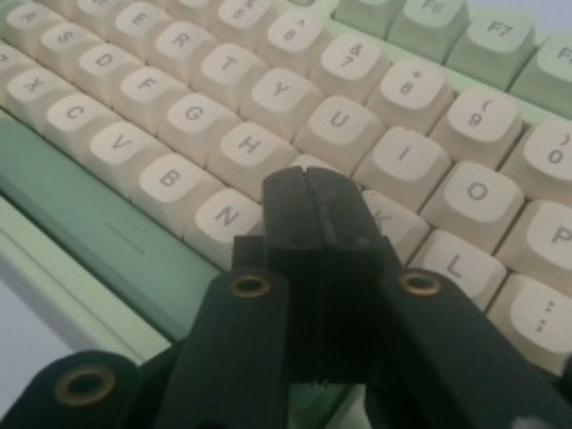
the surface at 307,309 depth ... 7.8 cm.
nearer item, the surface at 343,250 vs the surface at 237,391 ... The surface at 237,391.
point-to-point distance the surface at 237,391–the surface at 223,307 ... 1.5 cm.
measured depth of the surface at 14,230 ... 12.3 cm.
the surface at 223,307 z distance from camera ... 6.6 cm.
